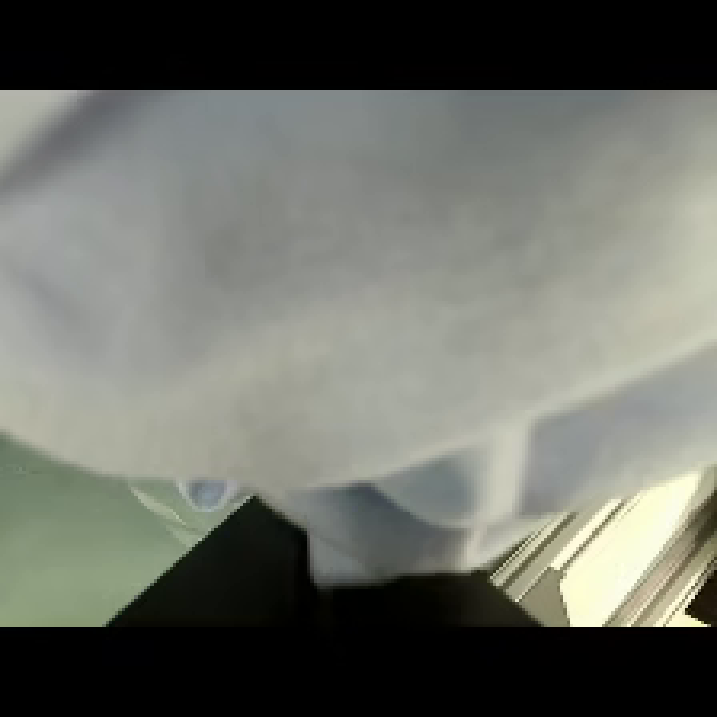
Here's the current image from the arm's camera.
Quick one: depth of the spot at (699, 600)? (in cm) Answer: 41.8 cm, roughly.
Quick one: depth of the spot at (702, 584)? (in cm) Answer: 42.0 cm, roughly.
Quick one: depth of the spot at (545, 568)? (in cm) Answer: 29.7 cm, roughly.
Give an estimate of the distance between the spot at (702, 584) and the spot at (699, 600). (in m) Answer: My estimate is 0.009 m.
